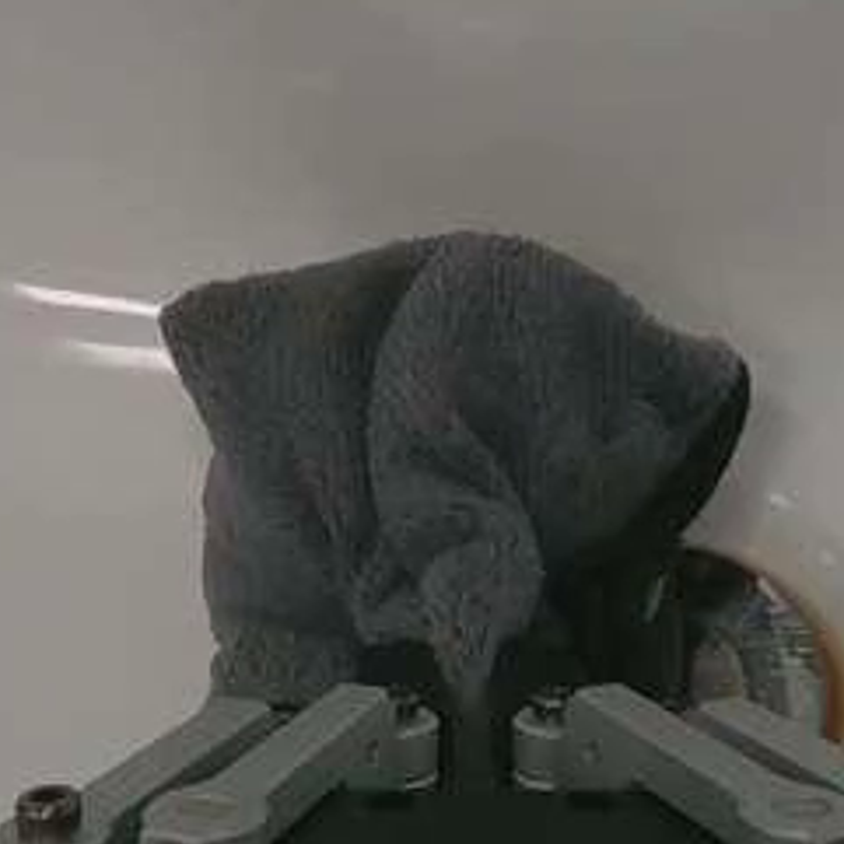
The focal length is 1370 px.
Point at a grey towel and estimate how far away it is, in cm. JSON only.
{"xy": [457, 425], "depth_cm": 19.1}
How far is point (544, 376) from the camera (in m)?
0.20
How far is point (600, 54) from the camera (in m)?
0.22
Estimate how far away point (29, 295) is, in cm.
27.5
